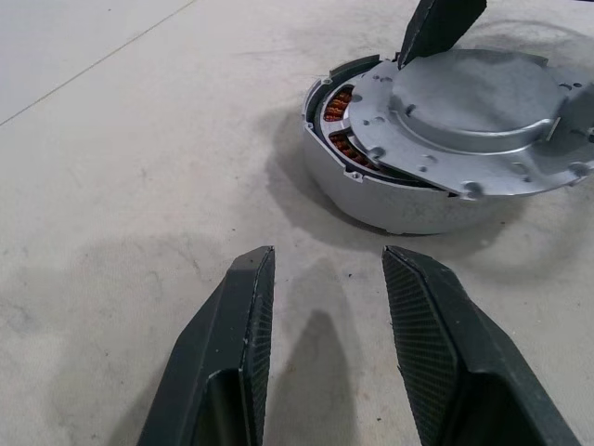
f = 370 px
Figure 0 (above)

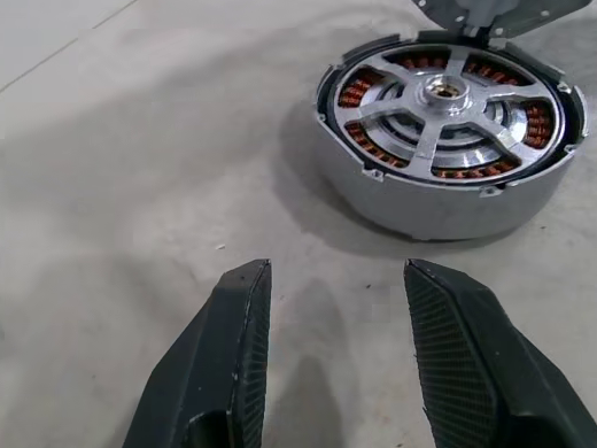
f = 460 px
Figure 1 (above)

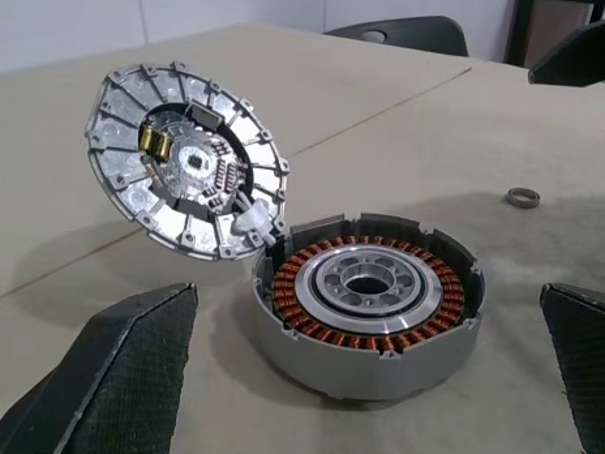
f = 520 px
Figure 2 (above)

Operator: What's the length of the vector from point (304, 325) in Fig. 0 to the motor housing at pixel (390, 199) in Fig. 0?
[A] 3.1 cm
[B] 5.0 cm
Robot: [B]
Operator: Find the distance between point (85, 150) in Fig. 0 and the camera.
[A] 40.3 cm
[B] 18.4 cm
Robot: [B]
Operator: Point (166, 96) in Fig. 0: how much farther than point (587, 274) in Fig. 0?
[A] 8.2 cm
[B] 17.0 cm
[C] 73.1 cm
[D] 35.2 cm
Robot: [A]
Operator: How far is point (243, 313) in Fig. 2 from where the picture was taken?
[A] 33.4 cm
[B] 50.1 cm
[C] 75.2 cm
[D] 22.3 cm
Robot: [D]
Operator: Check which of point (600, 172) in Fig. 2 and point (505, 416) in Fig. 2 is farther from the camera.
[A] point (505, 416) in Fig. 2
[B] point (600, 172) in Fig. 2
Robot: [B]
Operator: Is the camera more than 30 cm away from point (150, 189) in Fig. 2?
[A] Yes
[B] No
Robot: [B]
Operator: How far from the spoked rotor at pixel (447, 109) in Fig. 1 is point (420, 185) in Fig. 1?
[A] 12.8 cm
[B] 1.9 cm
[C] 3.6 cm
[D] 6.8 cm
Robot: [C]
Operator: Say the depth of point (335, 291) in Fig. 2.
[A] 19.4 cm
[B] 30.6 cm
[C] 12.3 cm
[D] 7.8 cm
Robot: [A]
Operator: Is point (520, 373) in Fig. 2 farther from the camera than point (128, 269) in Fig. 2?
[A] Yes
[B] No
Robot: [B]
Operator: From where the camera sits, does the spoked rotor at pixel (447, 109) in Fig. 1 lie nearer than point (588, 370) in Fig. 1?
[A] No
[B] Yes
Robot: [A]
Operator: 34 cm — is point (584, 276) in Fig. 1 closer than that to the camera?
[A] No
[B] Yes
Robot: [B]
